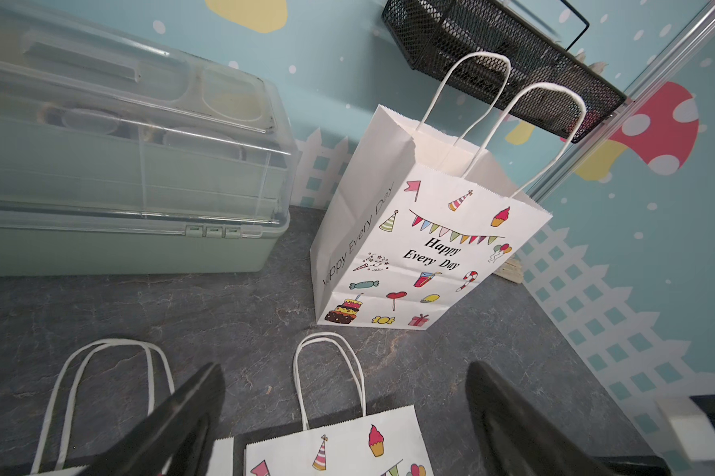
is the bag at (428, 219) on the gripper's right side Yes
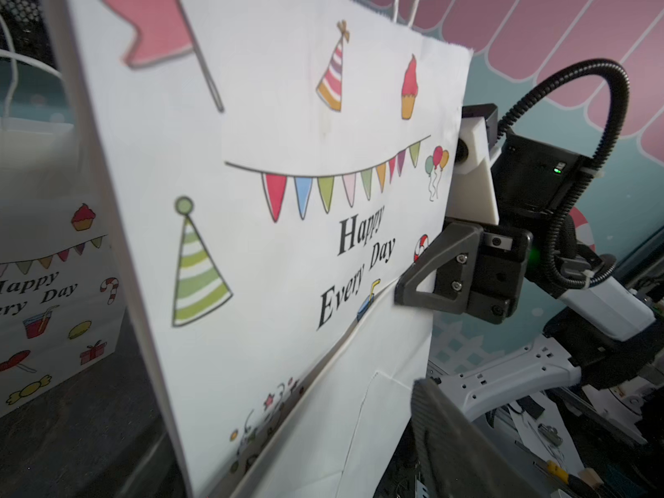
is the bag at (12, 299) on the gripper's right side No
